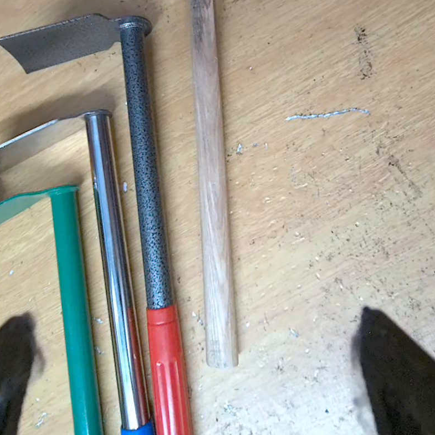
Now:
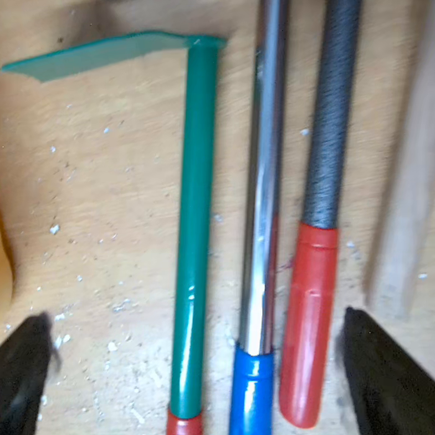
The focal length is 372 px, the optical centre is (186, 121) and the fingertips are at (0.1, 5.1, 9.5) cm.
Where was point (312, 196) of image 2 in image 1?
[147, 285]
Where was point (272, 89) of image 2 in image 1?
[109, 213]
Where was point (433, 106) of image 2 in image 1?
[209, 197]
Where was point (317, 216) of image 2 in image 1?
[153, 300]
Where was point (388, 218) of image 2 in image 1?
[205, 287]
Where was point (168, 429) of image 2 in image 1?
out of view
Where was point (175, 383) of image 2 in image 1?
out of view
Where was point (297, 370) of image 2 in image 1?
[165, 431]
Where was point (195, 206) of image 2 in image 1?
[73, 317]
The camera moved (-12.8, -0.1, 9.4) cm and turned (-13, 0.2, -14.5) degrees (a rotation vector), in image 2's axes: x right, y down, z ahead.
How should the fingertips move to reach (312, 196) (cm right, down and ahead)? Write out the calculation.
In image 1: (147, 285)
Lens distortion: small
Without the rotation = (147, 285) rotated by (13, -0.2, 14.5) degrees = (121, 179)
Parallax in x = 121 − 312 = -191 px
Pixels from centre = 121 − 186 = -65 px
Depth = (focal length × move right − pixels from centre × move ahead) / parallax = (372 × (-12.8) − (-65) × 9.4) / (-191) = (-4761.6 − (-611)) / (-191) = -4150.6 / (-191) = 21.7 cm
Right of the camera ≈ 7.3 cm
Down from the camera ≈ 4.1 cm
From the fingertips = (right, down, depth) − fingertips = (7.3, 4.1, 21.7) − (0.1, 5.1, 9.5) = (7.2, -1.0, 12.2) cm
Between the fingers? no
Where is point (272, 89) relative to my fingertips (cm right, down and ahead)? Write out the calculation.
In image 1: (109, 213)
Lens distortion: small
Without the rotation = (109, 213) rotated by (13, -0.2, 14.5) degrees = (100, 106)
Parallax in x = 100 − 272 = -172 px
Pixels from centre = 100 − 186 = -86 px
Depth = (focal length × move right − pixels from centre × move ahead) / parallax = (372 × (-12.8) − (-86) × 9.4) / (-172) = (-4761.6 − (-808.4)) / (-172) = -3953.2 / (-172) = 23.0 cm
Right of the camera = (x − centre x) × depth / focal length = (272 − 186) × 23.0 / 372 = 5.3 cm
Down from the camera = (y − centre y) × depth / focal length = (89 − 121) × 23.0 / 372 = -2.0 cm
From the fingertips = (right, down, depth) − fingertips = (5.3, -2.0, 23.0) − (0.1, 5.1, 9.5) = (5.2, -7.1, 13.5) cm
Between the fingers? no
